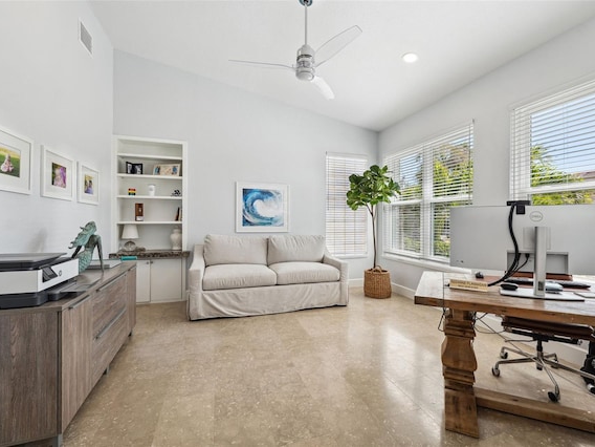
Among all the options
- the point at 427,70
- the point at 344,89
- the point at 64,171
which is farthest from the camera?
the point at 344,89

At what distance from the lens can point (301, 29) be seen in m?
2.86

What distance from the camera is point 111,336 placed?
7.13 ft

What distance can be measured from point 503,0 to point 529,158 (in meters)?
1.42

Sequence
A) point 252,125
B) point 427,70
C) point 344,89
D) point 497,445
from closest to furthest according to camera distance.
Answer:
point 497,445, point 427,70, point 344,89, point 252,125

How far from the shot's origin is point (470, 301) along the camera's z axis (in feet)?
4.79

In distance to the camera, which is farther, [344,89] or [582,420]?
[344,89]

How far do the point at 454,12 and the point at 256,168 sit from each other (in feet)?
10.5

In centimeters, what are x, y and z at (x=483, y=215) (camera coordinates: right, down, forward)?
(121, -5, 171)

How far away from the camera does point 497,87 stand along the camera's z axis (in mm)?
2900

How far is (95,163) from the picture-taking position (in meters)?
3.38

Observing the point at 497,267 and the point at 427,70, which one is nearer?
the point at 497,267

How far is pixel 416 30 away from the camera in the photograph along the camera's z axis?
2.55 m

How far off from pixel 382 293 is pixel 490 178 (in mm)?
2153

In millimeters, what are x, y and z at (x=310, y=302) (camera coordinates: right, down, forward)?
(194, 1085, 3767)

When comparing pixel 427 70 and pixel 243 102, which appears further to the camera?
pixel 243 102

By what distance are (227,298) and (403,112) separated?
3757mm

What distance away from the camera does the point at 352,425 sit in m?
1.57

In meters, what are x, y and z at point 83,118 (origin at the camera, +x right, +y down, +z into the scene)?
(-2.25, -1.11, 3.04)

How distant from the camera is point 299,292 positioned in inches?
147

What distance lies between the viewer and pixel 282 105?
470cm

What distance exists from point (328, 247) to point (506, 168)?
2.91m

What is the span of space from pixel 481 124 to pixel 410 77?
101cm
